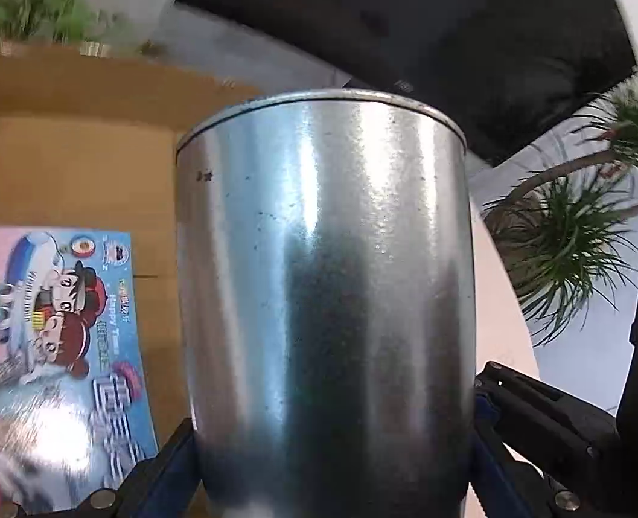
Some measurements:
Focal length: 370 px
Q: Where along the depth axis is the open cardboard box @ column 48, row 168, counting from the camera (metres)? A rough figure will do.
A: 0.23 metres
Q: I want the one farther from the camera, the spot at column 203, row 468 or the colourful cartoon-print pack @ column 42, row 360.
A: The colourful cartoon-print pack @ column 42, row 360
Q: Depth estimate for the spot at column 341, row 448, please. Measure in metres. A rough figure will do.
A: 0.07 metres
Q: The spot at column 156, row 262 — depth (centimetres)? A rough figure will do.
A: 26 centimetres
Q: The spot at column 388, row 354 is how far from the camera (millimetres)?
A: 76 millimetres
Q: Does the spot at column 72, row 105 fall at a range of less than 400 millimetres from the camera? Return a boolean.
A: True
